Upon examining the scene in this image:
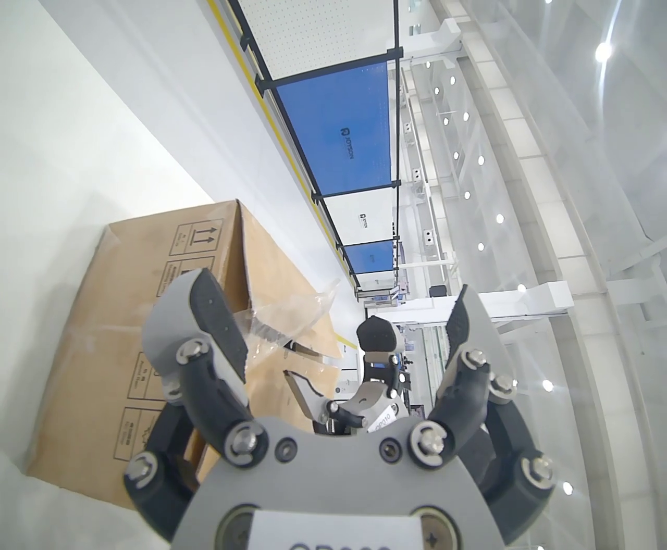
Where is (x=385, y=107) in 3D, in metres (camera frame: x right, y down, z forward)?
(0.408, -1.512, 2.198)

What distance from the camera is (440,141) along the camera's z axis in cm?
686.2

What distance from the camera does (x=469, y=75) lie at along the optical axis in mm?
5770

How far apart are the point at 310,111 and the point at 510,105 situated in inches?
211.93

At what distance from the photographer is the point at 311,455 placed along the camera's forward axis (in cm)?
5.7

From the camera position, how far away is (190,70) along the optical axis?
1226 mm

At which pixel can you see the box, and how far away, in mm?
(131,323), 194 mm

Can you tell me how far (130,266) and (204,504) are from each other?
0.804 feet

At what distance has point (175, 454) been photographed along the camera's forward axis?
7.0 centimetres

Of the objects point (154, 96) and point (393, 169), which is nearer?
point (154, 96)

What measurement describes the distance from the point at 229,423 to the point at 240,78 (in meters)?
2.296

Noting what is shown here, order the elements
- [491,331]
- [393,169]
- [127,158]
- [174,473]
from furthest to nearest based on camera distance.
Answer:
[393,169]
[127,158]
[491,331]
[174,473]

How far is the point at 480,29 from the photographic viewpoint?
546.1 cm

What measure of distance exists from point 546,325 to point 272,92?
632.4cm

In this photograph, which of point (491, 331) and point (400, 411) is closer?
point (491, 331)

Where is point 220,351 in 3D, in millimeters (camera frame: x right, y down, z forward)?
(-41, 26, 83)

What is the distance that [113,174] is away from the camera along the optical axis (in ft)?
0.878

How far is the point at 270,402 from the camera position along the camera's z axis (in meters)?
0.236
